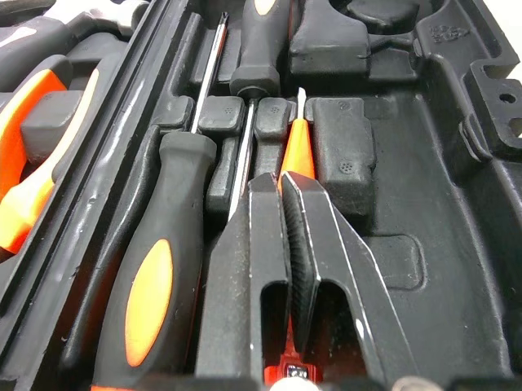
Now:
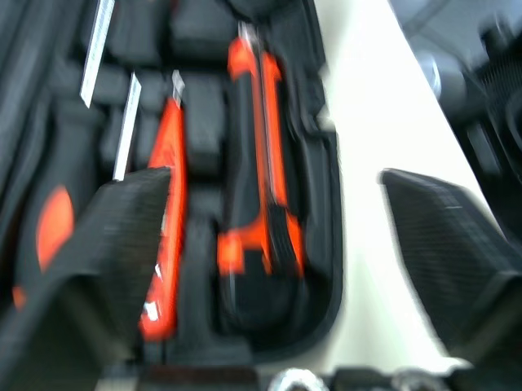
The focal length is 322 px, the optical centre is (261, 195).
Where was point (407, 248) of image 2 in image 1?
on the gripper
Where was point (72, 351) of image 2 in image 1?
on the gripper
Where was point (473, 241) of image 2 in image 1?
on the gripper
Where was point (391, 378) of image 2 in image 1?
on the gripper
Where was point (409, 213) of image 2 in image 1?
on the gripper
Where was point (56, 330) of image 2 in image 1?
on the gripper
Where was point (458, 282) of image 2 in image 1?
on the gripper
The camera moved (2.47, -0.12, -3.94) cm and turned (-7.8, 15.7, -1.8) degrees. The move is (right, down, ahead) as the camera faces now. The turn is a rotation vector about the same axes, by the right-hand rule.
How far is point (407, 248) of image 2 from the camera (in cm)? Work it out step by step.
Same point in image 1: it moves with the camera, so can't triangulate
Estimated depth ≈ 8.2 cm
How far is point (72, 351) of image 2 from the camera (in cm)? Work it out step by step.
Same point in image 1: it moves with the camera, so can't triangulate
Estimated depth ≈ 6.2 cm
